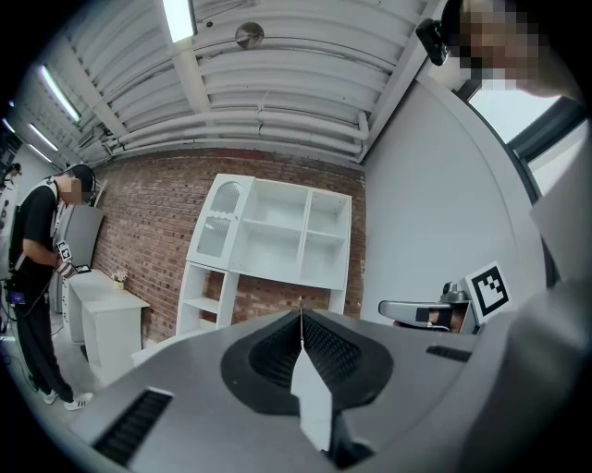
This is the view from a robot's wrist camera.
### Give the depth of the surface at [240, 224] relative to the camera.
A. 176.9 cm
B. 40.1 cm
C. 84.2 cm
C

### Which of the two, the surface at [245, 352] or the surface at [207, 298], is further from the camera?
A. the surface at [245, 352]
B. the surface at [207, 298]
B

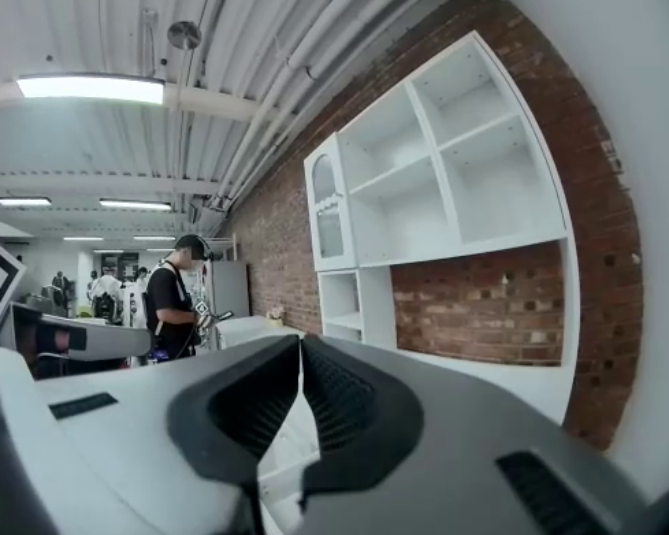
### Give the depth of the surface at [450, 136] relative to the camera.
A. 68.9 cm
B. 44.6 cm
C. 106.5 cm
A

### Which of the two, the surface at [376, 149] or the surface at [469, 158], is further from the camera?
A. the surface at [469, 158]
B. the surface at [376, 149]
B

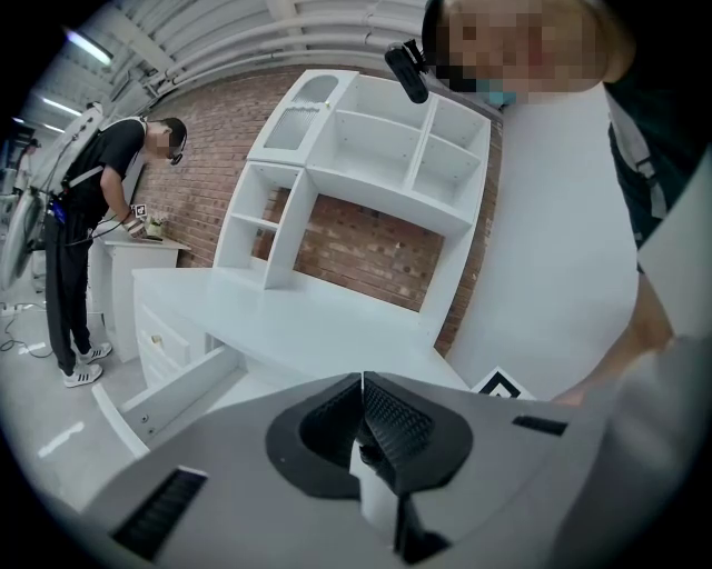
### Give the depth of the surface at [406, 420] relative to the camera.
A. 11.0 cm
B. 6.3 cm
C. 3.6 cm
B

### Which of the two, the surface at [313, 251] or the surface at [451, 261], is further from the camera?
A. the surface at [313, 251]
B. the surface at [451, 261]
A

